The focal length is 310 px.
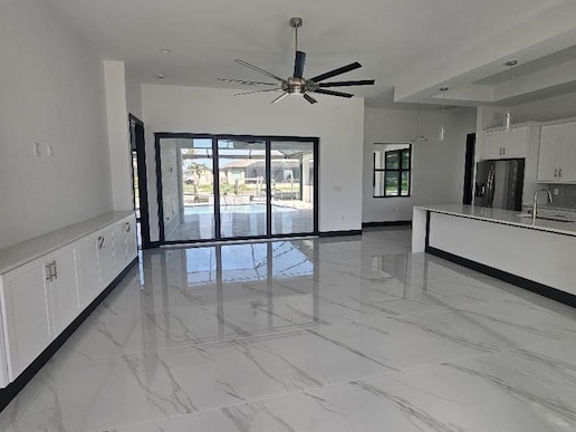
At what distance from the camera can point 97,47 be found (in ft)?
13.6

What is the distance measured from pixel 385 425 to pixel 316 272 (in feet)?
9.24

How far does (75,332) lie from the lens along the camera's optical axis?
292cm

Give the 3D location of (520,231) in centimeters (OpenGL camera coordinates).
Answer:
(296, -19, -388)

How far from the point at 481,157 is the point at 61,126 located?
7.31m

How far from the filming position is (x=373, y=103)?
757 cm

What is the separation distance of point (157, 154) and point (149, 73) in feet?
4.94

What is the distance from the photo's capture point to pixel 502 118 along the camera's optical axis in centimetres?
647

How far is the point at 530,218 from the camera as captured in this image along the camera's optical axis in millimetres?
3989

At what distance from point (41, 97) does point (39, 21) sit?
74 cm

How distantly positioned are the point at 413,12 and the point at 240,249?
4591 millimetres

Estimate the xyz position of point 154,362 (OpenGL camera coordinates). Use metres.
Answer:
(-1.02, -1.12, -2.45)

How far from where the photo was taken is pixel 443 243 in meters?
5.27

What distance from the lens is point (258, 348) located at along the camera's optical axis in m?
2.61

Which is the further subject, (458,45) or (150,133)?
(150,133)

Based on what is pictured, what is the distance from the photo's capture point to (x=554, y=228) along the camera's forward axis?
3.35 metres

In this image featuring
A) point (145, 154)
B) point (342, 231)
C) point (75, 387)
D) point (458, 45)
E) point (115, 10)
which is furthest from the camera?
point (342, 231)

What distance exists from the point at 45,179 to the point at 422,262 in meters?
5.07

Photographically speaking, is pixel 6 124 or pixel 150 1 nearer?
pixel 6 124

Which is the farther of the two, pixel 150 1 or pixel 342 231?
pixel 342 231

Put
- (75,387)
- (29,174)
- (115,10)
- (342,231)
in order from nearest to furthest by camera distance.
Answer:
(75,387)
(29,174)
(115,10)
(342,231)

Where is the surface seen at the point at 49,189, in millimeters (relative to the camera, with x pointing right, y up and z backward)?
(-2294, 265, -3043)

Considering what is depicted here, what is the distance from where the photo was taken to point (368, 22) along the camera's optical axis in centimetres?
347
